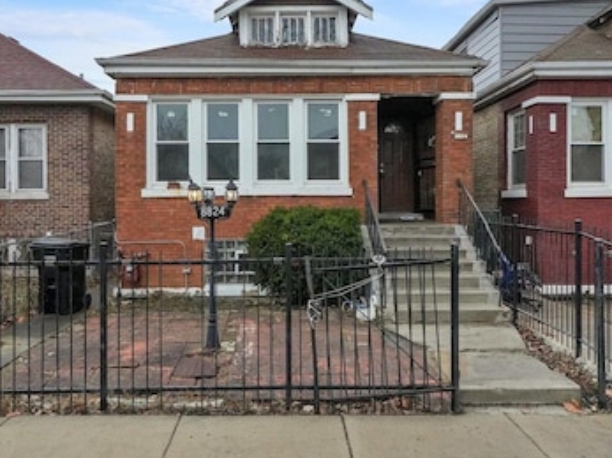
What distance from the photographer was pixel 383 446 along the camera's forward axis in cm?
480

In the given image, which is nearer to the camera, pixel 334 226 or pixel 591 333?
pixel 591 333

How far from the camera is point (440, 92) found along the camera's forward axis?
37.7 feet

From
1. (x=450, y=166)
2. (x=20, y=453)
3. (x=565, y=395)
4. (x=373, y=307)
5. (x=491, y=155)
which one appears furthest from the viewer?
(x=491, y=155)

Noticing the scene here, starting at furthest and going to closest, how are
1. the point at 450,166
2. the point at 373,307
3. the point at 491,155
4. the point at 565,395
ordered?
the point at 491,155, the point at 450,166, the point at 373,307, the point at 565,395

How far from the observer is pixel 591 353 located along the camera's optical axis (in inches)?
274

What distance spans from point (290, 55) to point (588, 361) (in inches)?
311

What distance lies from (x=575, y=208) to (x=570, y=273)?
4.18 feet

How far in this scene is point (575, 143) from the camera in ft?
38.2

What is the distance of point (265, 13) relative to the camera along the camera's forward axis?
40.2 feet

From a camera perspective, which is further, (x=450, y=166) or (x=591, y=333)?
(x=450, y=166)

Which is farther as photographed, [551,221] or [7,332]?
[551,221]

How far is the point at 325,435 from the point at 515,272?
17.0ft

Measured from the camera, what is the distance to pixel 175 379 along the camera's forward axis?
6172 mm

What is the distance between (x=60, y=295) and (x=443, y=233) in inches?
267

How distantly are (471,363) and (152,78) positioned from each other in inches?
314

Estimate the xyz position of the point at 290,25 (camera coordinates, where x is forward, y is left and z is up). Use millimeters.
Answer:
(12382, 339, 4336)

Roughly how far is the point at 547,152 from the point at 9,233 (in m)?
12.2

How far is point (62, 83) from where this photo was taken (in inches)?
554

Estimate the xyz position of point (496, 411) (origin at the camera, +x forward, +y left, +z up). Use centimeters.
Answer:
(565, -177, -169)

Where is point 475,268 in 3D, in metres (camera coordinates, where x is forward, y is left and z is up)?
(10.02, -2.83, -0.65)

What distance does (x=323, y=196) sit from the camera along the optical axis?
11.6m

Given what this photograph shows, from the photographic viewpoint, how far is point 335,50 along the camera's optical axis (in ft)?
39.6
